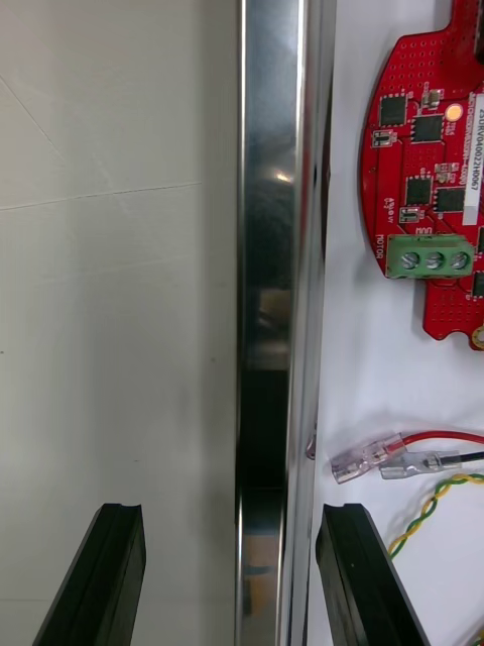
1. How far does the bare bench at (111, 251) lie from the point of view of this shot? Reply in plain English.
The z-distance from the camera to the bare bench at (111, 251) is 10.3 centimetres.
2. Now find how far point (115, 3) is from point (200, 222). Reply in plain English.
The vector from point (200, 222) to point (115, 3) has a length of 5.1 centimetres.
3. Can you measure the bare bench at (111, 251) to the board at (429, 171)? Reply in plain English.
The distance from the bare bench at (111, 251) to the board at (429, 171) is 8.0 centimetres.
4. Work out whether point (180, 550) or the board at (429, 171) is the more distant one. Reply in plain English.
For point (180, 550) versus the board at (429, 171), the deeper object is point (180, 550).
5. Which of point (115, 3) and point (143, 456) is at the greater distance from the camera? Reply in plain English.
Of point (115, 3) and point (143, 456), the more distant from the viewpoint is point (143, 456).
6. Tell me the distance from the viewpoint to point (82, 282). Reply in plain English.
Looking through the camera, point (82, 282) is about 10.5 centimetres away.
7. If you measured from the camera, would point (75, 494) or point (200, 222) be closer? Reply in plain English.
Weighing point (75, 494) against point (200, 222) for camera distance, the nearer is point (200, 222).
